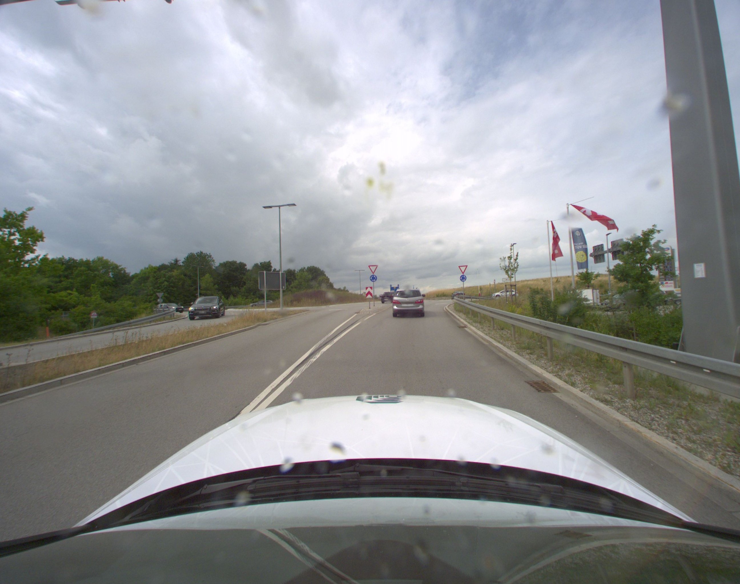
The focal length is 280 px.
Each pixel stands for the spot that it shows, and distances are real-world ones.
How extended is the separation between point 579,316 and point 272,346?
17327mm

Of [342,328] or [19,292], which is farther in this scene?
[19,292]

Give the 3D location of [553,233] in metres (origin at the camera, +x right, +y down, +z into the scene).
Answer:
(15.20, -4.79, 23.59)

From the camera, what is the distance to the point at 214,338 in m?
8.92

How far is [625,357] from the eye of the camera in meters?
3.61

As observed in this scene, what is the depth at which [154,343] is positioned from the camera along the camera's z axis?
7240 mm

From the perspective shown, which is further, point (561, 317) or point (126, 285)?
point (126, 285)

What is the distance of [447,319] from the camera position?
13.9 metres

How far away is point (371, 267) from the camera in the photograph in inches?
881

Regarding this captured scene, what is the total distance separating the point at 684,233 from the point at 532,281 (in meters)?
71.5

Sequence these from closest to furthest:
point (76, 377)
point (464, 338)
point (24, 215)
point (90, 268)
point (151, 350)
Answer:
point (76, 377)
point (151, 350)
point (464, 338)
point (24, 215)
point (90, 268)

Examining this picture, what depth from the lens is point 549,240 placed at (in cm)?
2344

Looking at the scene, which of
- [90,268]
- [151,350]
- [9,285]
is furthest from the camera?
[90,268]

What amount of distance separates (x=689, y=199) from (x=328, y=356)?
280 inches

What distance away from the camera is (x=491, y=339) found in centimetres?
799

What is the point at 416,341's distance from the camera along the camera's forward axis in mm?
8281

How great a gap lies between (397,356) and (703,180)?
575 centimetres

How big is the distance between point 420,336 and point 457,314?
7.03 m

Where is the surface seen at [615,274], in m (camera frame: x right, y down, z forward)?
(11.21, -0.73, 12.94)

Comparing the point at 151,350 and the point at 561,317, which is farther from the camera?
the point at 561,317

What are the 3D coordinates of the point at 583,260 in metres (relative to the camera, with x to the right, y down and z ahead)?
(19.26, -2.74, 25.53)

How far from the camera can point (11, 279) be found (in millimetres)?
20342

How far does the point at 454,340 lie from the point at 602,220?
56.1 ft
